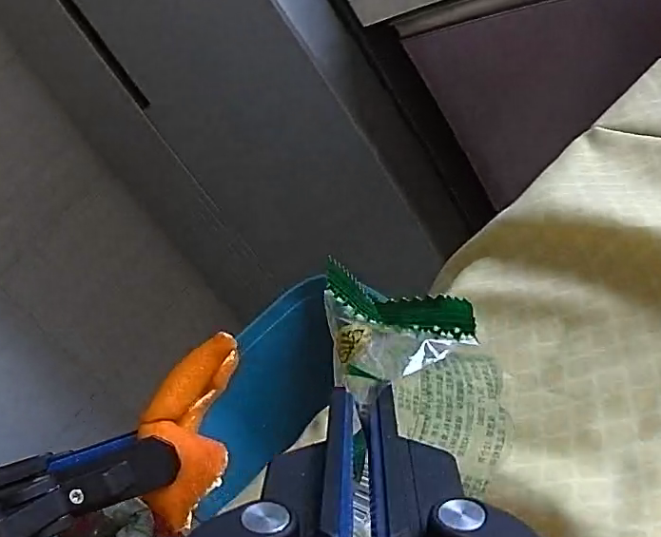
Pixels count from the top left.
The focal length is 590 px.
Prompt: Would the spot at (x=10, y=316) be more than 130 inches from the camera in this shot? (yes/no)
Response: No.

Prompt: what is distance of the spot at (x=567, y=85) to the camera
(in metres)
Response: I'd say 0.587 metres.

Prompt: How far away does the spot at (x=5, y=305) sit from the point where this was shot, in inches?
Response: Somewhere near 53.0 inches.

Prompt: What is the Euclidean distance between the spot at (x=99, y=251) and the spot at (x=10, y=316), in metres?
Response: About 0.303 metres, straight-line.

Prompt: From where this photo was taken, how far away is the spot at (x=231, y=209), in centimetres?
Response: 116.9 centimetres, roughly.

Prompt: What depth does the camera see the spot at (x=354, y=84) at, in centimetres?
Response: Estimated at 72.4 centimetres.

